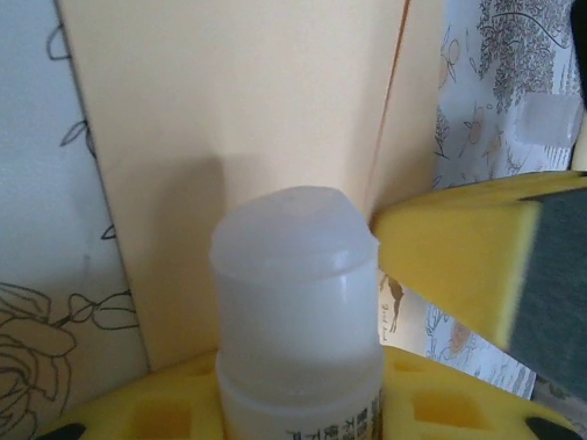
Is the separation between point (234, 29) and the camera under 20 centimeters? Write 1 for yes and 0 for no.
1
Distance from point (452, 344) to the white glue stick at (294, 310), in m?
0.199 meters.
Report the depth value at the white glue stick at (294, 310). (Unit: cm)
5.3 centimeters.
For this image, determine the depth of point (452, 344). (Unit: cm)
22.9 centimeters.
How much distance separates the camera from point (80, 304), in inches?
2.7 inches.
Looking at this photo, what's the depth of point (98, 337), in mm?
71 millimeters.
